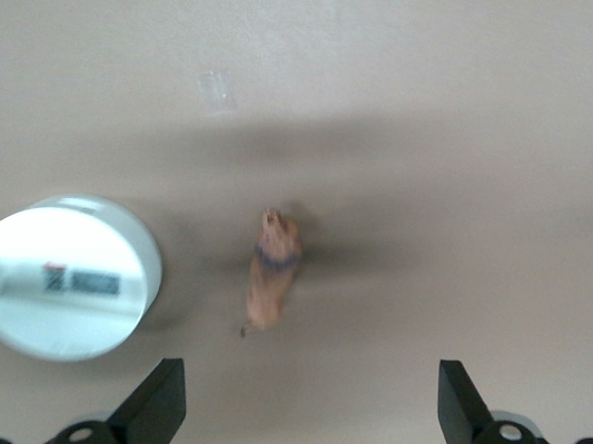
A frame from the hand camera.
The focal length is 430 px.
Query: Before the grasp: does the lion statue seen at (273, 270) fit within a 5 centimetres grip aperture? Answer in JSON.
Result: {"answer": true}
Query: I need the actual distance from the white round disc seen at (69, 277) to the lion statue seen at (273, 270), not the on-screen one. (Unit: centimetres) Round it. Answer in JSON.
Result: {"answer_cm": 15}
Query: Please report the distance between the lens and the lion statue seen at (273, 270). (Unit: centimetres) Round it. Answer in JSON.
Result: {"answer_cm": 28}
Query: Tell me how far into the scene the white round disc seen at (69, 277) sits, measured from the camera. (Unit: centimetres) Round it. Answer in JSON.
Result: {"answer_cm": 31}
